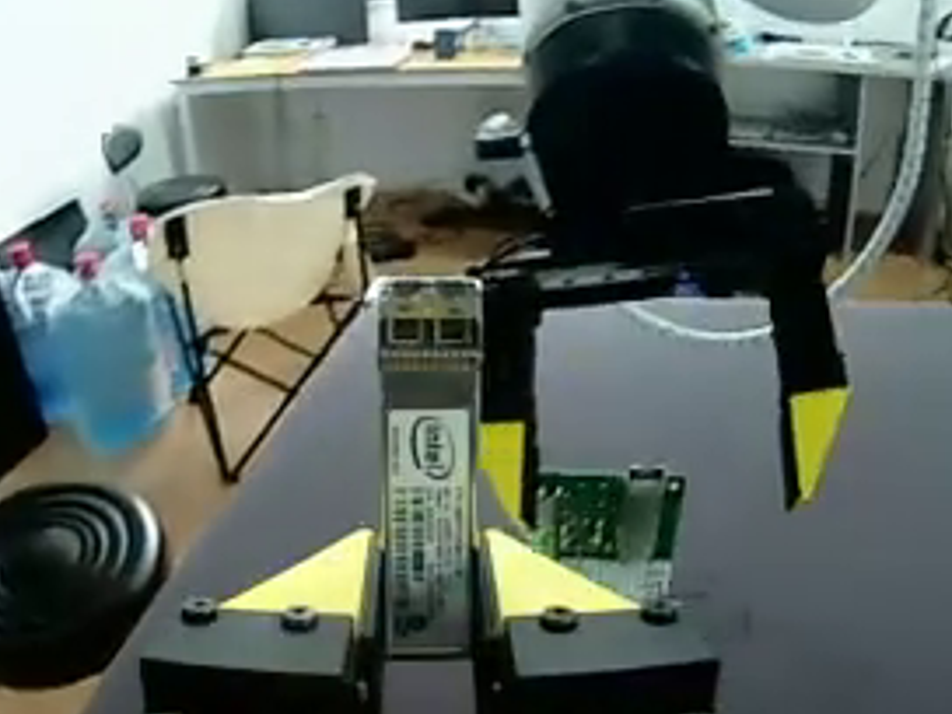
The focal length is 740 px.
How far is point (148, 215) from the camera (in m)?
2.224
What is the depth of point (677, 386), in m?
0.576
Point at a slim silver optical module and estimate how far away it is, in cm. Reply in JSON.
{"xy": [428, 502], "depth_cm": 10.0}
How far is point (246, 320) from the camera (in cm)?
160.0
